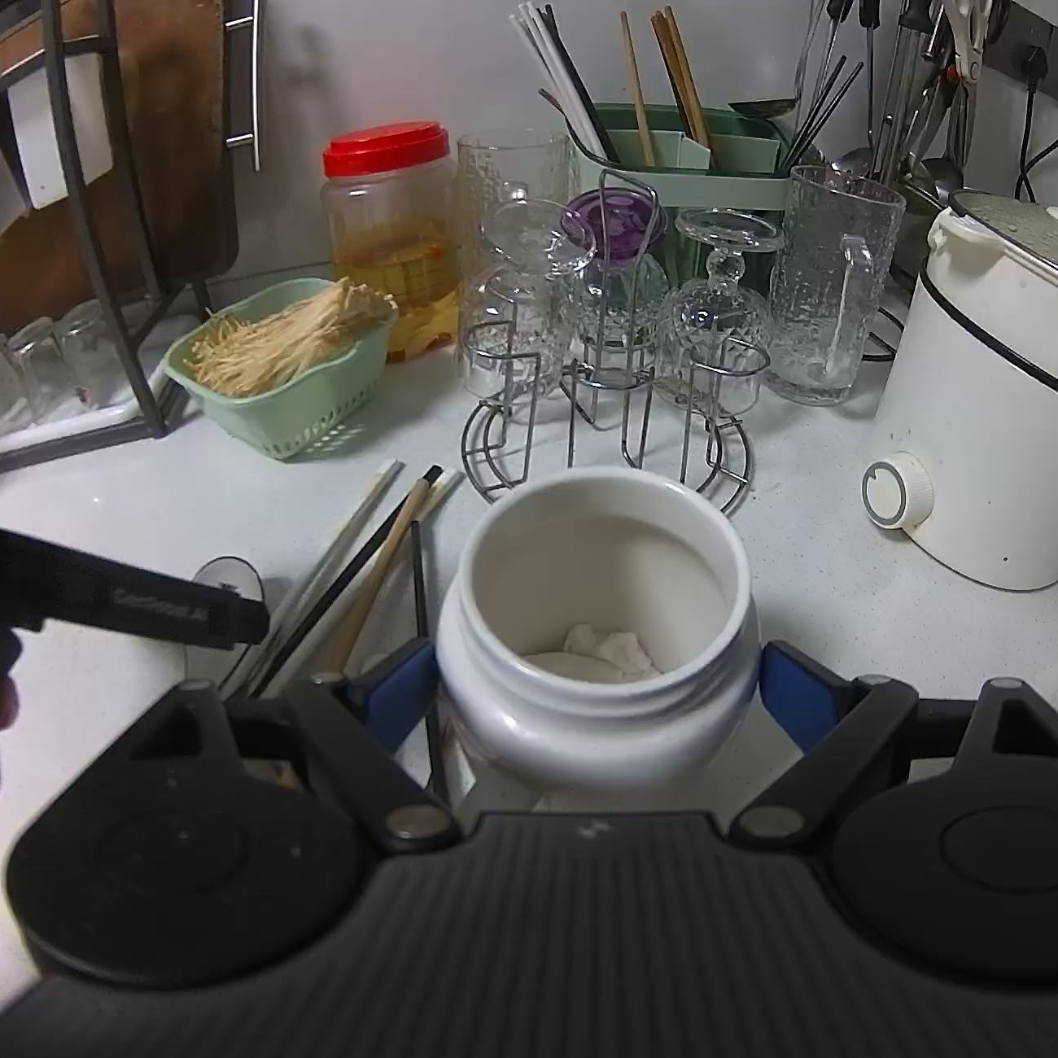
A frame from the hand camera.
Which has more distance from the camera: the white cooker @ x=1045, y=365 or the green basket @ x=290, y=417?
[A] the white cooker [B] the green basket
[B]
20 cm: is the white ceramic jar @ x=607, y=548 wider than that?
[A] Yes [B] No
[B]
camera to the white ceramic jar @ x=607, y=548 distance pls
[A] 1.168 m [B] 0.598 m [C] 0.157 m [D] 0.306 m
[C]
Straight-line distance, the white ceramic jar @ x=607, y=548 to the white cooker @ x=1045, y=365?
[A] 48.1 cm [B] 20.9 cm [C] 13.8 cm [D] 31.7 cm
[B]
